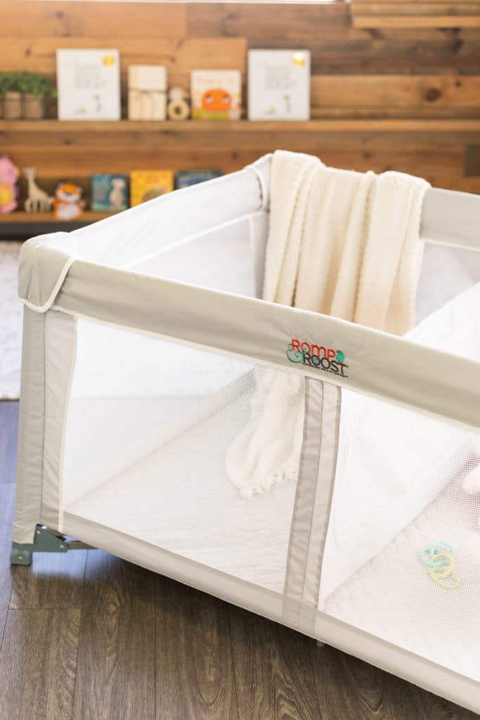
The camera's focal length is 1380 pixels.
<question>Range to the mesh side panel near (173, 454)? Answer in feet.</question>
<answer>About 10.2 ft</answer>
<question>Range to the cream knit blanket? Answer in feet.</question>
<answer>About 11.8 ft</answer>
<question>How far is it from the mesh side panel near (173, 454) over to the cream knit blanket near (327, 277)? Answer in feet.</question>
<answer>About 2.5 ft</answer>
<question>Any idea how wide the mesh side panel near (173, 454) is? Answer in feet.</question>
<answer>About 1.8 ft</answer>
